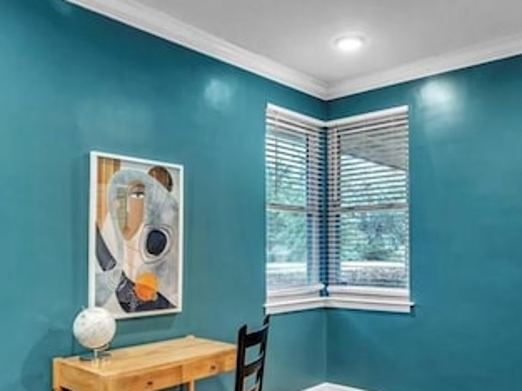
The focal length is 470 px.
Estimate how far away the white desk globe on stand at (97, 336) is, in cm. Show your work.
Edges: (94, 306), (94, 358)
Actual size ≈ 25.9 cm
Size in pixels = 358 - 306 = 52 px
Distance from the camera = focal length * actual size / size in pixels = 470 * 25.9 / 52 = 234.1 cm
